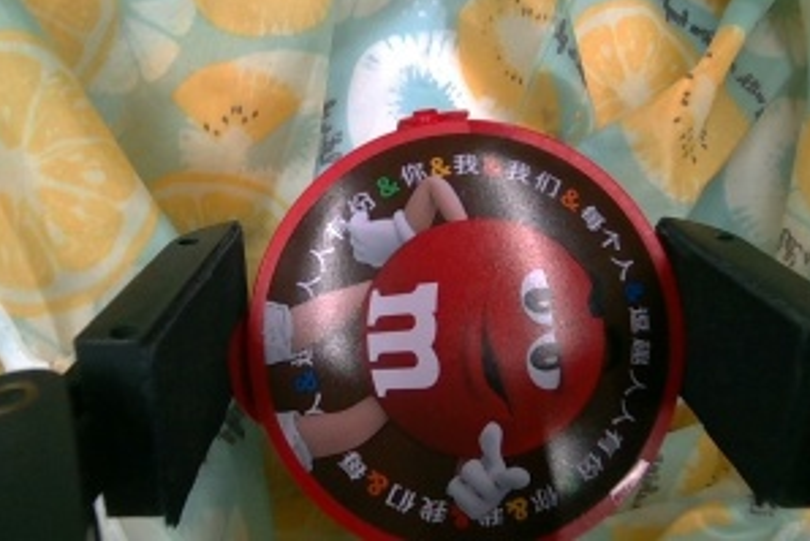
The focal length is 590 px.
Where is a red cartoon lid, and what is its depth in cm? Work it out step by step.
Location: (460, 362)
Endpoints: (248, 324), (680, 324)
Size in the image = 680 - 248 = 432 px
Real size ~ 6.3 cm
Depth = focal length * real size / size in the image = 590 * 6.3 / 432 = 8.6 cm
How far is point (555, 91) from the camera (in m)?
0.152
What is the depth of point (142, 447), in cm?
6.5
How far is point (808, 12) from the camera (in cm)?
14.9
